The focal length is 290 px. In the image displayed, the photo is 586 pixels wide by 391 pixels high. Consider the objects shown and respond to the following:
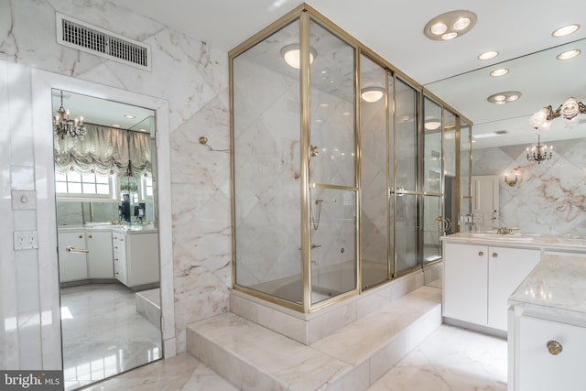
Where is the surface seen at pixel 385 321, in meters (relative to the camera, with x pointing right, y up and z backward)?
(0.79, -1.08, -2.44)

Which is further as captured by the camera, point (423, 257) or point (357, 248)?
point (423, 257)

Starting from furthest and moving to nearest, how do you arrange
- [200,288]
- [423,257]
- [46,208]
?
[423,257], [200,288], [46,208]

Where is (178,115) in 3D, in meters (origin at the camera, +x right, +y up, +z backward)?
(-0.96, 0.67, -2.39)

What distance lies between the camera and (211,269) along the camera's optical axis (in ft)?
8.51

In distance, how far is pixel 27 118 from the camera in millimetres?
1727

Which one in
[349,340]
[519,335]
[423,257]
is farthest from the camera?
[423,257]

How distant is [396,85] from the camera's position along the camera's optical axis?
3.16 m

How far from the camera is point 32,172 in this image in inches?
68.6

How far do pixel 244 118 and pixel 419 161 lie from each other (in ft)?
7.13

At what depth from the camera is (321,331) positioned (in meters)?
2.14

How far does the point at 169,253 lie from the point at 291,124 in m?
1.45

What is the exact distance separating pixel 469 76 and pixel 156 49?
3.11m

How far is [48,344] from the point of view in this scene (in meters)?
1.78

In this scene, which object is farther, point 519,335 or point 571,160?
point 571,160

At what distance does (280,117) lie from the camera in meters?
2.61

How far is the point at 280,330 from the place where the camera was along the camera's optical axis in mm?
2227

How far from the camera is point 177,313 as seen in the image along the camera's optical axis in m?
2.37

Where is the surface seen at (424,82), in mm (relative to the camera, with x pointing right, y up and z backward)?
(1569, 1344, -3418)

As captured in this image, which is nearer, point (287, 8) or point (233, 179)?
point (287, 8)

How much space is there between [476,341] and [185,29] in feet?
12.0

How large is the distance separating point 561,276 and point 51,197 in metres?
2.77

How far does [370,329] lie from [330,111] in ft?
6.08
